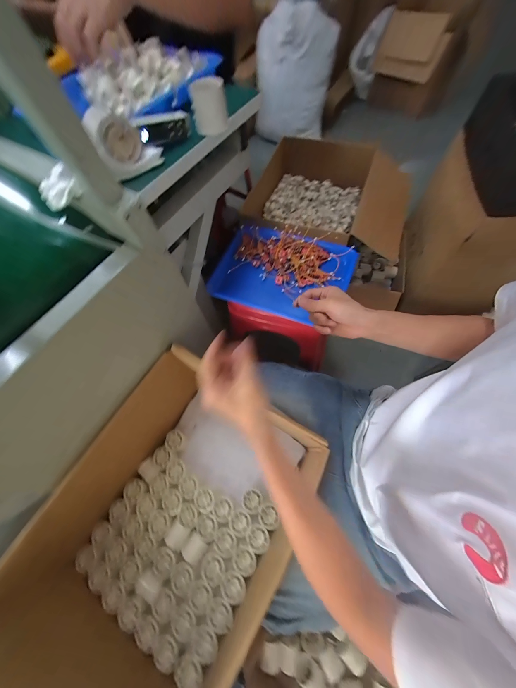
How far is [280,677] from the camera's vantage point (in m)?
0.60

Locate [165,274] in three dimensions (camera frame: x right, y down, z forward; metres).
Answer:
(-0.216, -0.161, 0.543)

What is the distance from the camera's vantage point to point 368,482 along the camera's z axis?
16.07 inches

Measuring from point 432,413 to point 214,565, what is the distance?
2.058ft

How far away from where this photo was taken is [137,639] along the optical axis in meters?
0.53

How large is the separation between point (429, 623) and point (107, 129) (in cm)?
65.6

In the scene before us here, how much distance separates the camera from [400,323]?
383 mm

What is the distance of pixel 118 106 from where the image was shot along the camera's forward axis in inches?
17.28

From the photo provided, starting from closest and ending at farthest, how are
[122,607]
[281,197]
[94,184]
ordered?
1. [94,184]
2. [122,607]
3. [281,197]

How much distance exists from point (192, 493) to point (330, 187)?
1.36 m

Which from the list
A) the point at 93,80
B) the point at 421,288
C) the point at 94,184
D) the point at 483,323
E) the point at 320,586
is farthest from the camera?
the point at 421,288

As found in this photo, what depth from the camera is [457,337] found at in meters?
0.36

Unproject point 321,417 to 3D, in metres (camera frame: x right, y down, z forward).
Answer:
(0.150, 0.175, 0.554)

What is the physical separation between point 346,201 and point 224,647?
4.977ft

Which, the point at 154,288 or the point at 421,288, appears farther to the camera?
the point at 421,288

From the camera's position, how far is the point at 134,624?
0.54m

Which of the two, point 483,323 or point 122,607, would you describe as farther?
point 122,607

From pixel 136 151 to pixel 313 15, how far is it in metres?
2.03

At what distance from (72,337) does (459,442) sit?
688 mm

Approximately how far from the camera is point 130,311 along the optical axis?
558mm

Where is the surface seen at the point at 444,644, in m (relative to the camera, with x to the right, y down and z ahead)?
(0.154, 0.248, 0.193)

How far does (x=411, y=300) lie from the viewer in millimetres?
952

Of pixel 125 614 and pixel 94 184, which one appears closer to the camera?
pixel 94 184
